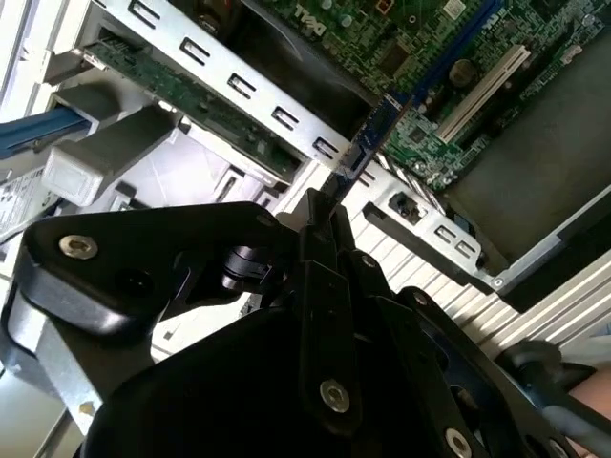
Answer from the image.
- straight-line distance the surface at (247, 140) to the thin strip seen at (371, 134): 0.163 meters.
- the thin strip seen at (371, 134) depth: 0.135 meters.
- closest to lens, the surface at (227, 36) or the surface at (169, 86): The surface at (227, 36).
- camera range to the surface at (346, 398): 0.063 meters.
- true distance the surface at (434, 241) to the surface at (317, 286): 0.121 meters.
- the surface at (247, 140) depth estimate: 0.280 meters.
